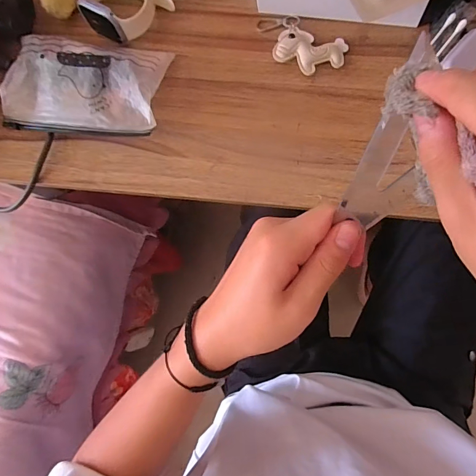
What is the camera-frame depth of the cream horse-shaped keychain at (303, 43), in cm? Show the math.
Edges: (257, 25), (344, 65)
Physical size parallel to the image plane ≈ 9.6 cm
Size in pixels = √((344 - 257)² + (65 - 25)²) = 96 px
Focal length ≈ 360 px
Depth = focal length · physical size / size in pixels = 360 · 9.6 / 96 = 36.0 cm
